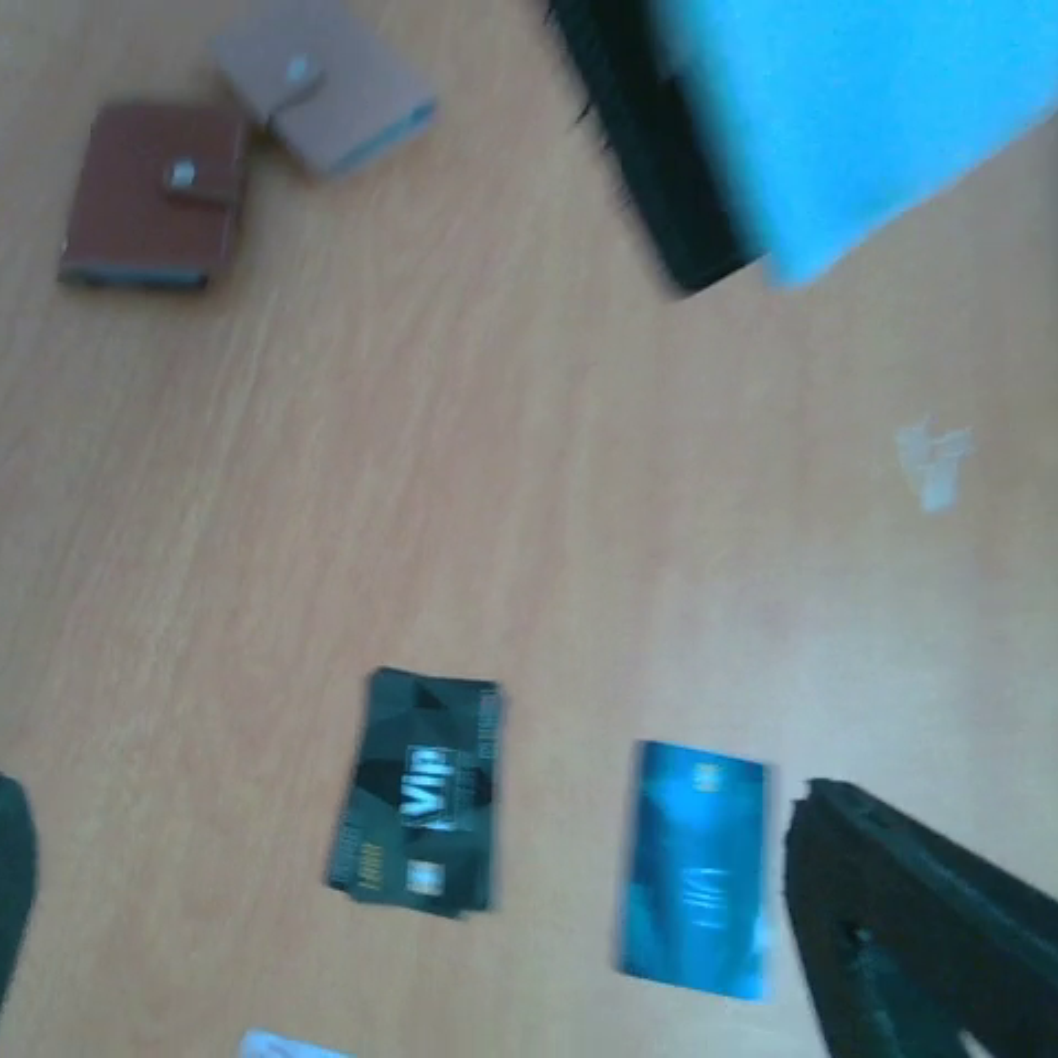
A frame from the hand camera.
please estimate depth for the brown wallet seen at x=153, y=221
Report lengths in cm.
It's about 40.4cm away.
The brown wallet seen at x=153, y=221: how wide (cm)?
Looks like 7.9cm.
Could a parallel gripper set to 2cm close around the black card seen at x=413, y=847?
no
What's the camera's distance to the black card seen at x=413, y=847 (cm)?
Estimated at 32.2cm.
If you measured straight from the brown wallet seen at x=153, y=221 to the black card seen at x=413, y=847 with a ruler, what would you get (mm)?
Estimated: 301mm.
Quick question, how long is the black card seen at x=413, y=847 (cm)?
Best guess, 8.4cm.
